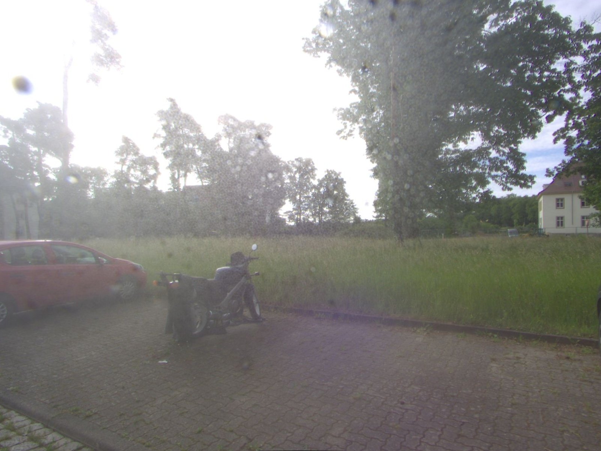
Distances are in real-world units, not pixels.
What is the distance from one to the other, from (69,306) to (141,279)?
1.52 m

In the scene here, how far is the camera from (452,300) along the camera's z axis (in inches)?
242

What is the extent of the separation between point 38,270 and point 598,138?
51541 millimetres

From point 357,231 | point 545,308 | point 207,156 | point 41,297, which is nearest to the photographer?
point 545,308

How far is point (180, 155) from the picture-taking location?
4938 centimetres

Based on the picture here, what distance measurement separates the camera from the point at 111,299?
8813 millimetres

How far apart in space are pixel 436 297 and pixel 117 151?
8008 cm

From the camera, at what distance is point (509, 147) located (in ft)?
81.8

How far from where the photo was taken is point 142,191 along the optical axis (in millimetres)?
72756

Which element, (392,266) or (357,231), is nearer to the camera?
(392,266)

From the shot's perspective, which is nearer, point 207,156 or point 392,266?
point 392,266

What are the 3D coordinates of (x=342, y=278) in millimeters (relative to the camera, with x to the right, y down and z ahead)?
(837, 1015, 7291)

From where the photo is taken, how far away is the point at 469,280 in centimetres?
646

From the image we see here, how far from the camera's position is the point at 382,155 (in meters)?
27.6

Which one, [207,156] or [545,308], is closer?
[545,308]

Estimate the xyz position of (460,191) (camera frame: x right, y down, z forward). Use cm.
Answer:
(1049, -213, 2416)

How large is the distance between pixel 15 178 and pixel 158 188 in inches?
1019

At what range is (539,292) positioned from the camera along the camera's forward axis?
591 cm

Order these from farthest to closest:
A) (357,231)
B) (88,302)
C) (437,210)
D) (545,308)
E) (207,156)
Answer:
(357,231) > (207,156) > (437,210) > (88,302) > (545,308)

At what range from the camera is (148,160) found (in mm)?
75694

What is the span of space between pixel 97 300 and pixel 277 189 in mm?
47718

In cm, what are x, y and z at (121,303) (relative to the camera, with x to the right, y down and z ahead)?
(-403, 168, 830)

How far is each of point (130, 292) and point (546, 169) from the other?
47.6 m
